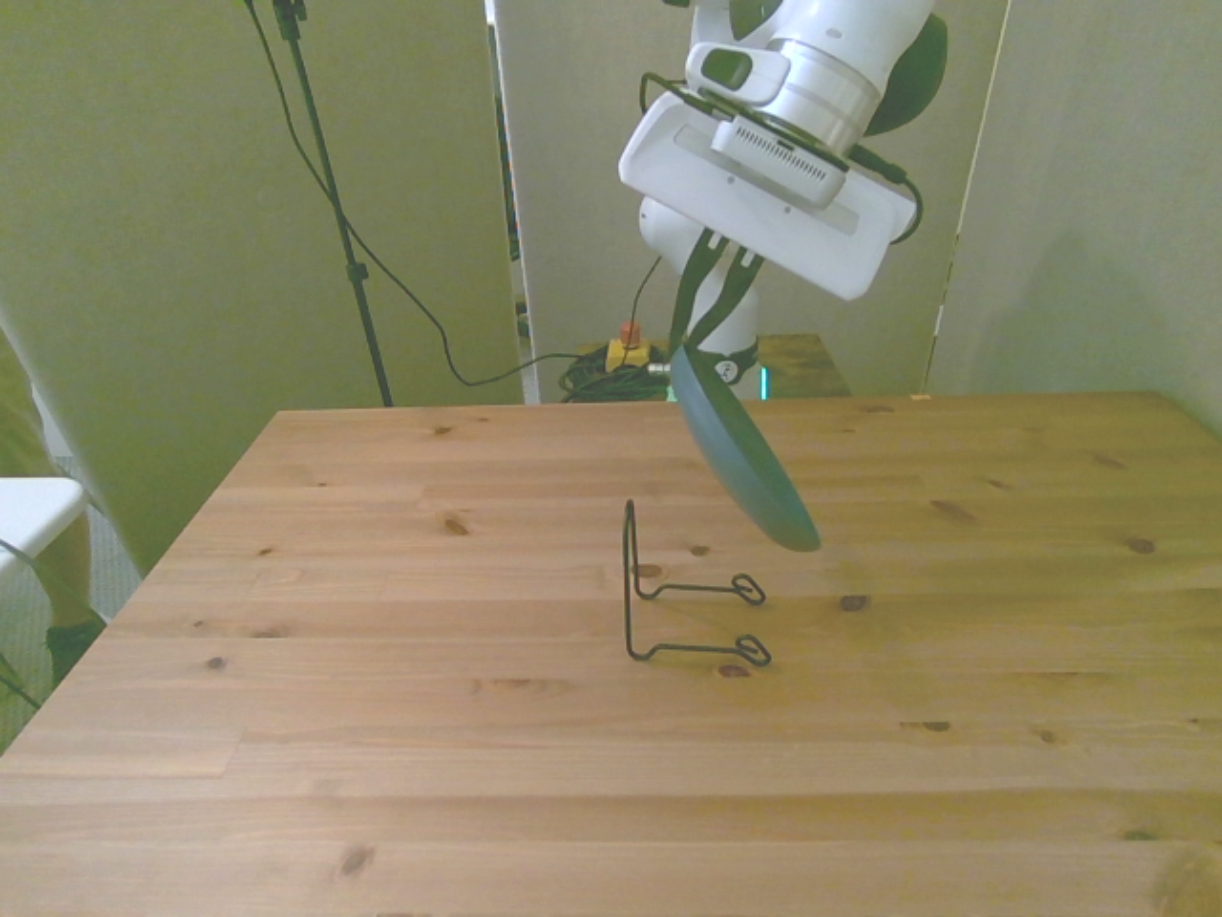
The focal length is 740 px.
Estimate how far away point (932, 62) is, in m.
0.563
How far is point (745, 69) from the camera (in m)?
0.487
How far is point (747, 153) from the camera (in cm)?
51.7
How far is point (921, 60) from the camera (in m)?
0.560
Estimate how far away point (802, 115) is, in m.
0.480
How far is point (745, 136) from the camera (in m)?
0.511
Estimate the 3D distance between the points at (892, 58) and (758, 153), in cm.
10.0
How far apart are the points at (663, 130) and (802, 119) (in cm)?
9.6
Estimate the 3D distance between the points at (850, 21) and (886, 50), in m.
0.032
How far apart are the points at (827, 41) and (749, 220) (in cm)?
11.7
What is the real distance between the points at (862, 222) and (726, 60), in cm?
14.1
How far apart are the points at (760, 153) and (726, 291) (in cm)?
9.5
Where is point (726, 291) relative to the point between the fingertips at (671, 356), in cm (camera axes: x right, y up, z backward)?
3.8, 4.4, 2.9
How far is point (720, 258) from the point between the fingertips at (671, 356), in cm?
8.2
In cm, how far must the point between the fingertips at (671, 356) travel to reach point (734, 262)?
8.4
